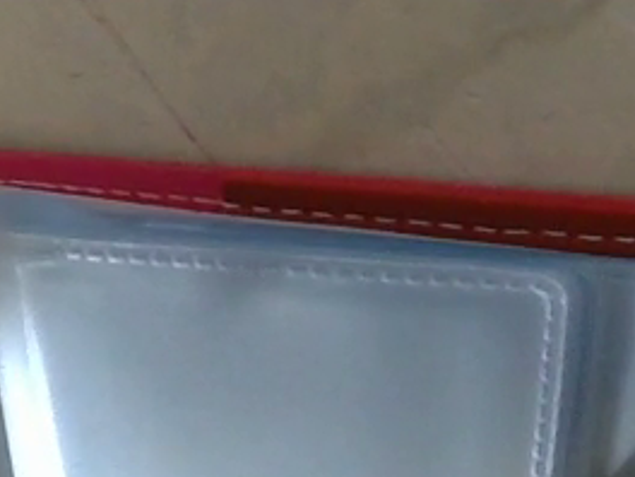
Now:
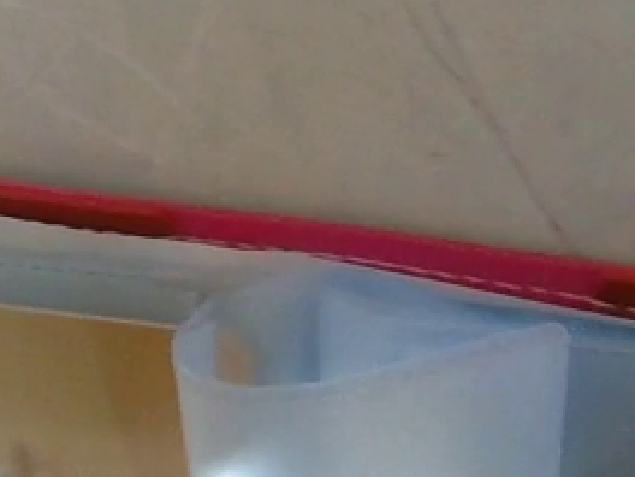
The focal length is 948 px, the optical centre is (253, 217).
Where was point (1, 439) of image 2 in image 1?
out of view
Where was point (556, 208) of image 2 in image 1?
[187, 117]
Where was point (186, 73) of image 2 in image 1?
out of view
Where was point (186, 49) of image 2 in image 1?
out of view
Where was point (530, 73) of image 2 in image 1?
out of view
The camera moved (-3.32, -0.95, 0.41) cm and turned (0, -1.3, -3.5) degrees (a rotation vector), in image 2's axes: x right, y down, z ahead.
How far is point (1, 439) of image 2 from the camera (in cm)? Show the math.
In image 1: out of view, so can't triangulate
Estimated depth ≈ 11.0 cm
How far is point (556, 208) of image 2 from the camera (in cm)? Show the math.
In image 1: (187, 117)
Lens distortion: small
With the camera's turn undone = (187, 117) rotated by (0, 1.3, 3.5) degrees = (215, 114)
Shift in x = 215 − 556 = -341 px
Pixels from centre = 215 − 253 = -38 px
Depth = (focal length × move right − pixels from centre × move ahead) / shift = (948 × (-3.32) − (-38) × 0.41) / (-341) = (-3147.36 − (-15.58)) / (-341) = -3131.78 / (-341) = 9.2 cm
